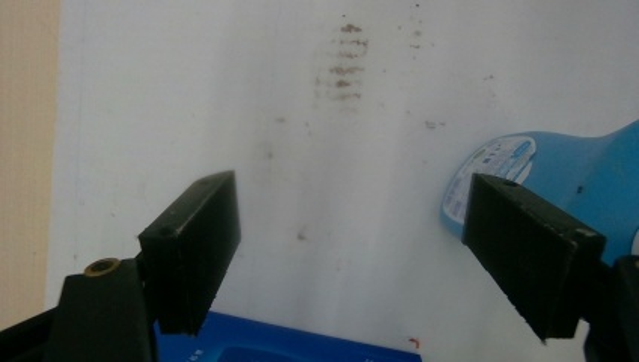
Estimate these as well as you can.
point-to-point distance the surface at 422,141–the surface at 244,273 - 19.3 centimetres
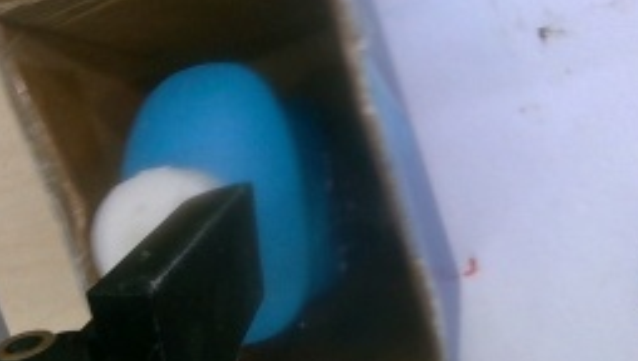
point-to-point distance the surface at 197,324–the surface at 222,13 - 16.2 centimetres
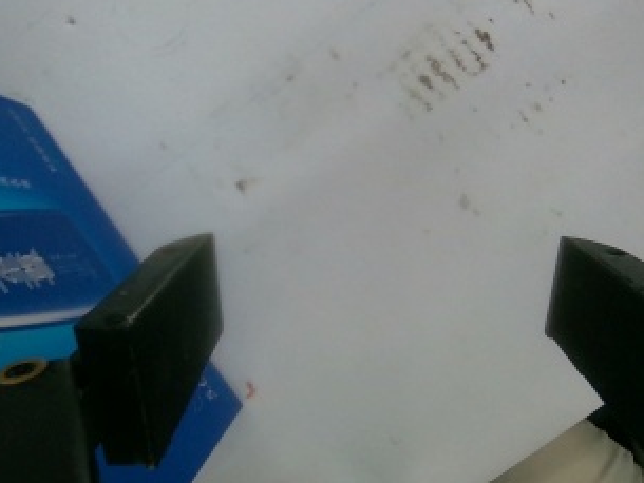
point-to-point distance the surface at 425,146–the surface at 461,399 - 16.6 centimetres
